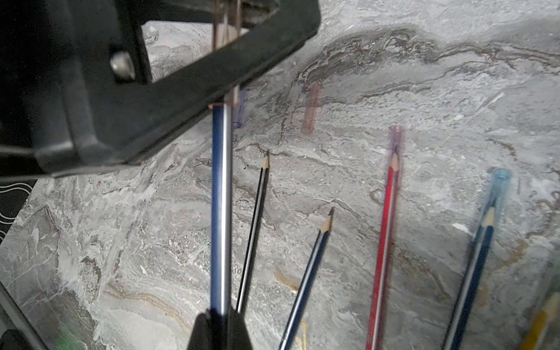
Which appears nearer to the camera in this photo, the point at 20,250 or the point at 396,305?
the point at 396,305

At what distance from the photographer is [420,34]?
0.277 m

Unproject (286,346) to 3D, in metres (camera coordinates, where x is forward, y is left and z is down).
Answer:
(0.205, -0.002, 0.111)

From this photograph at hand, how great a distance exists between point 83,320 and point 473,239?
0.342 meters

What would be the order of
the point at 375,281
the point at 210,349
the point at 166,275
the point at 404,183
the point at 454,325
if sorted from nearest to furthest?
the point at 210,349, the point at 454,325, the point at 375,281, the point at 404,183, the point at 166,275

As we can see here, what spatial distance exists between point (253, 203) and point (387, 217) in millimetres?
107

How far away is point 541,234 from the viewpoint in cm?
19.9

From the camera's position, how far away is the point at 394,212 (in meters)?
0.223

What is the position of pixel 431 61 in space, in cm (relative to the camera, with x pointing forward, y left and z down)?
(26.4, -12.1, -8.8)

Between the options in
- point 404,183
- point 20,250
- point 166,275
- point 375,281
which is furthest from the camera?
point 20,250

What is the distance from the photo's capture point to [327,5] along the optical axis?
1.081 feet

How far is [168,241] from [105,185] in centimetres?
13.6

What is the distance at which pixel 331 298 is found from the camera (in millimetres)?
215

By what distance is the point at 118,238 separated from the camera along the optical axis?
0.294 m

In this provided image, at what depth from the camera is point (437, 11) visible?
28.2 cm

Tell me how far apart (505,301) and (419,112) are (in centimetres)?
12.8

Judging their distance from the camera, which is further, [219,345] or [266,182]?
[266,182]

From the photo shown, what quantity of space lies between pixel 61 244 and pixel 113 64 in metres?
0.362

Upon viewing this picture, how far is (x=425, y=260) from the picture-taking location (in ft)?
0.685

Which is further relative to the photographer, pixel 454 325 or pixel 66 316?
pixel 66 316

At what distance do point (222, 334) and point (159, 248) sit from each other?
0.217 m

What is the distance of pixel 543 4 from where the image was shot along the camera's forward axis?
0.834 ft

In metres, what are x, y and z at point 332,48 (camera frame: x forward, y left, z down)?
(0.304, -0.050, -0.120)
